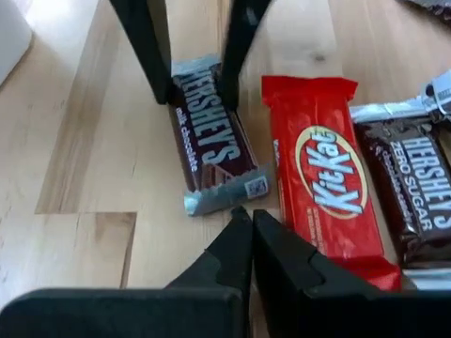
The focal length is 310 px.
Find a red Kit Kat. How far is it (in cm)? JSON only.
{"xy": [322, 184], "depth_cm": 10.4}
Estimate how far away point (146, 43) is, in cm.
10.8
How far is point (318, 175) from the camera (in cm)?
10.5
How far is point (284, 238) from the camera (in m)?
0.082
